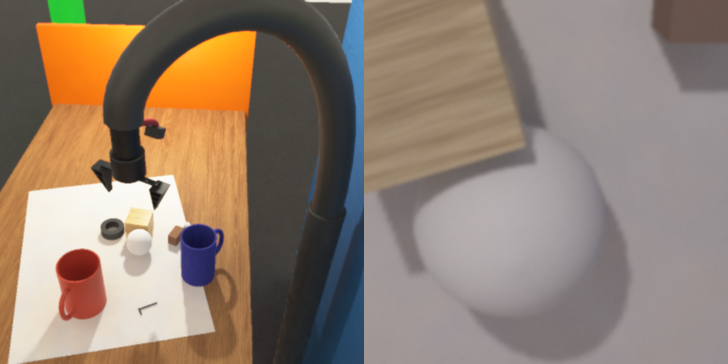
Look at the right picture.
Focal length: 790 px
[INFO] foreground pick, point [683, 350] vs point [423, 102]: Point [423, 102].
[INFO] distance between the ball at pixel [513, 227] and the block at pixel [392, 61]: 2 inches.
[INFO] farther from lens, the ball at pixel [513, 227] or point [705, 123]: Point [705, 123].
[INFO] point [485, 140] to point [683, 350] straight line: 5 inches.
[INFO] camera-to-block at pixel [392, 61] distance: 7 inches.
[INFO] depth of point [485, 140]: 8 inches.
